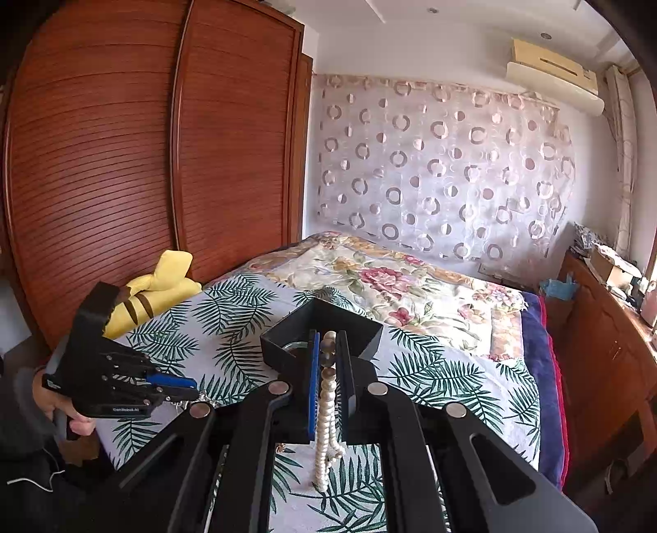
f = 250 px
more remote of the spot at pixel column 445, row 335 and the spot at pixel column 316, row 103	The spot at pixel column 316, row 103.
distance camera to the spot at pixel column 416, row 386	0.33 m.
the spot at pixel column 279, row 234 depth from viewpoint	1.51 m.
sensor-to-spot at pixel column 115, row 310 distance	0.50 m.
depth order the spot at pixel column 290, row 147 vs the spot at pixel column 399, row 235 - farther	The spot at pixel column 399, row 235.
